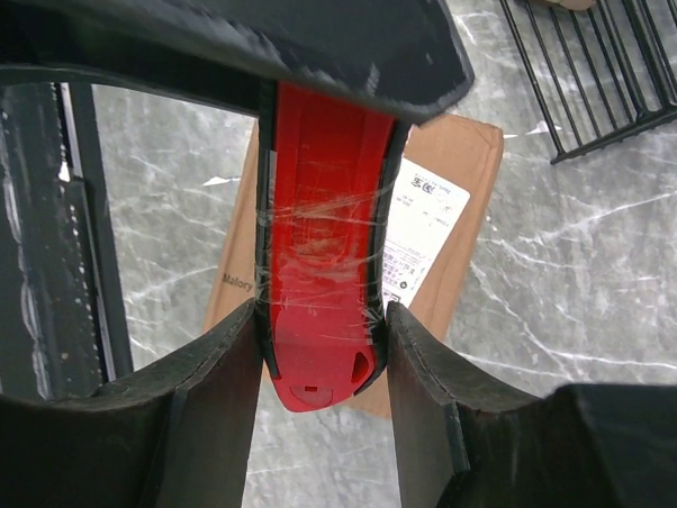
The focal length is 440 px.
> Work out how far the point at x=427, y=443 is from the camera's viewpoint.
About 7.7 cm.
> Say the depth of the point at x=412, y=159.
About 29.8 cm.
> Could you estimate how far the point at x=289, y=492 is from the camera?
About 43.0 cm.
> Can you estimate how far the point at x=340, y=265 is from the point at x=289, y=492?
About 39.6 cm.
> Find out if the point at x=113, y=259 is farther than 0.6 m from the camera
No.
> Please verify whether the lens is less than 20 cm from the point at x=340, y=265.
Yes.
